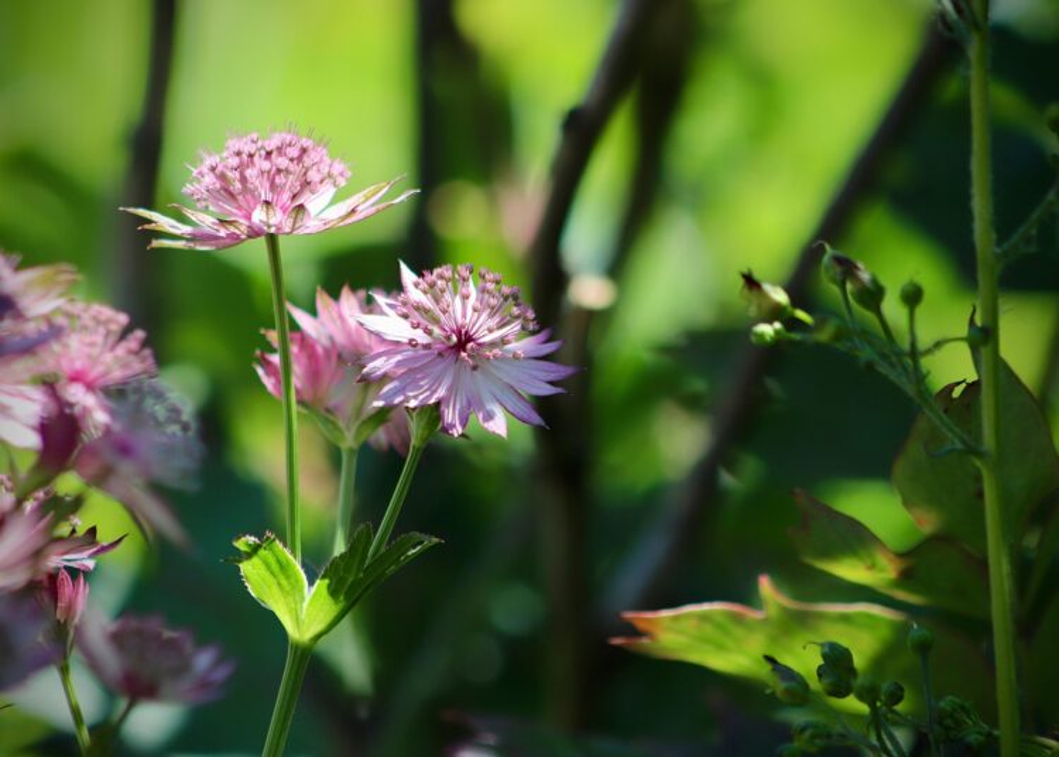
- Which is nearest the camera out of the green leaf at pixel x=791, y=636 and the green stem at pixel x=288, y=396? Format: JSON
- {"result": "green stem"}
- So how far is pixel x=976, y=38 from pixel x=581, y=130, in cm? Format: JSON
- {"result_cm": 10.2}
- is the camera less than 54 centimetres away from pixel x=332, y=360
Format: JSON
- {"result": true}
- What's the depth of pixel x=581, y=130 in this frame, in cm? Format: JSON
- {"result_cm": 29.6}
